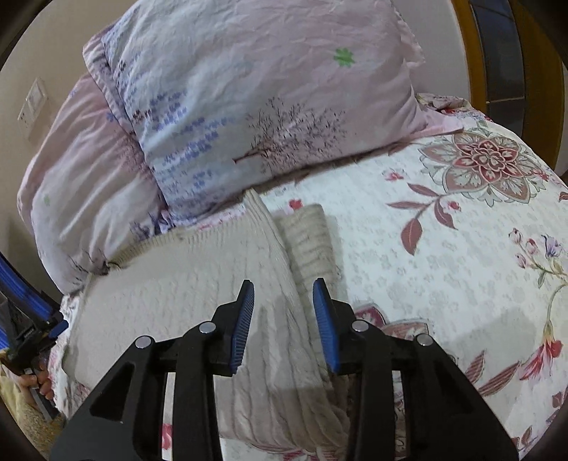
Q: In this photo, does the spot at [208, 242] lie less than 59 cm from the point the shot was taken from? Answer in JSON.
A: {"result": true}
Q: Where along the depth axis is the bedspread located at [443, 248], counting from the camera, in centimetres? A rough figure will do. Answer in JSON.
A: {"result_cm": 14}
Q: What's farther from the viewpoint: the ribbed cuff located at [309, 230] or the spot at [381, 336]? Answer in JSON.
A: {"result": "ribbed cuff located at [309, 230]"}
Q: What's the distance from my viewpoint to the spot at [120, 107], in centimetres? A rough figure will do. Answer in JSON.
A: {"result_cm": 23}
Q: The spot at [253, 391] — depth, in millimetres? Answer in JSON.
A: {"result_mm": 115}
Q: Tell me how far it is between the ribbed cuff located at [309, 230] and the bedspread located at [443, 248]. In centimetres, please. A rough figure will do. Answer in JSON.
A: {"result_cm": 12}
